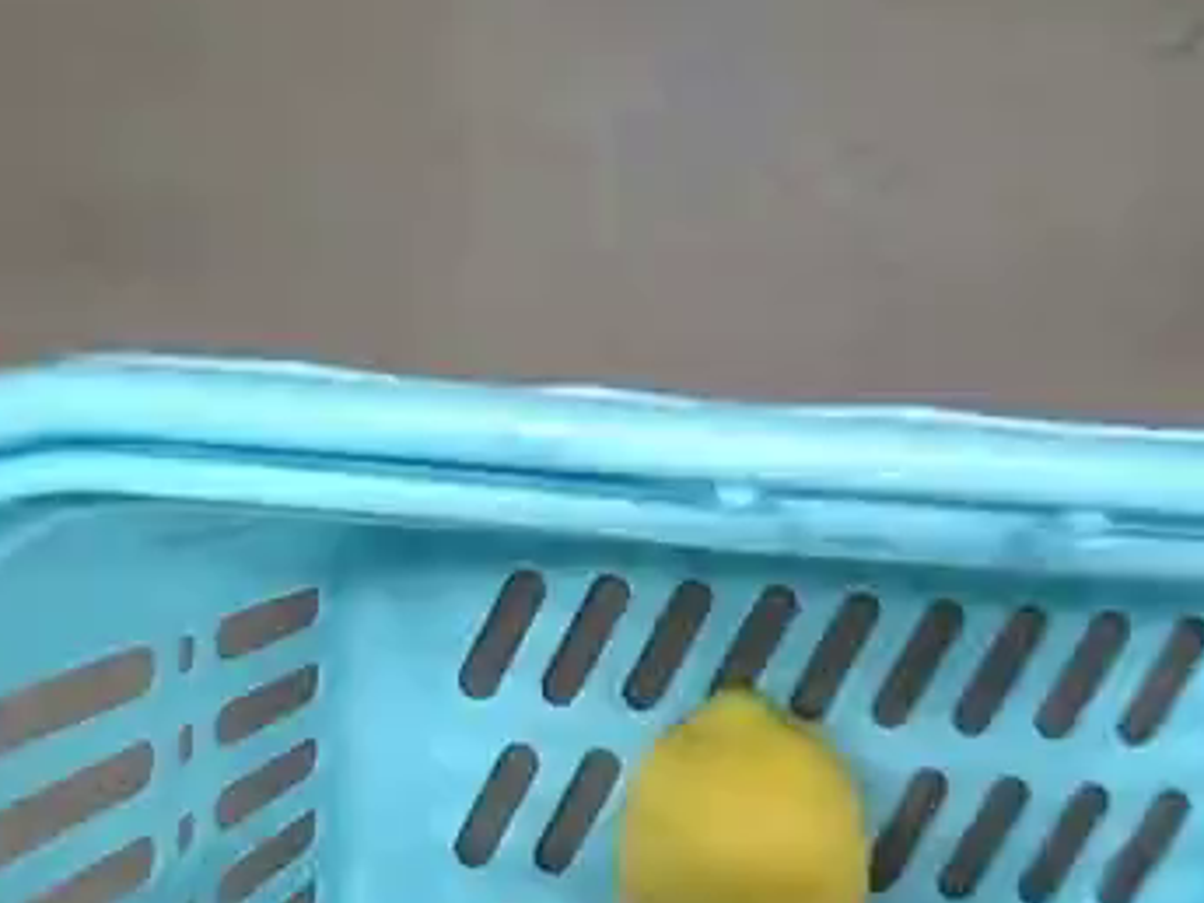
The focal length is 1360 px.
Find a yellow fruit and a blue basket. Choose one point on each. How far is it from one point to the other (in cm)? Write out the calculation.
Yellow fruit: pixel (740, 831), depth ≈ 30.7 cm
Blue basket: pixel (155, 708), depth ≈ 26.2 cm
Gap across the image ≈ 11.6 cm
Depth gap = 30.7 - 26.2 = 4.5 cm
Total distance = sqrt(gap across the image^2 + depth gap^2) = sqrt(11.6^2 + 4.5^2) = 12.4 cm
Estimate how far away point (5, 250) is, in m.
0.34
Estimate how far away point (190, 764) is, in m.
0.28
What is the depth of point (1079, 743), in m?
0.36
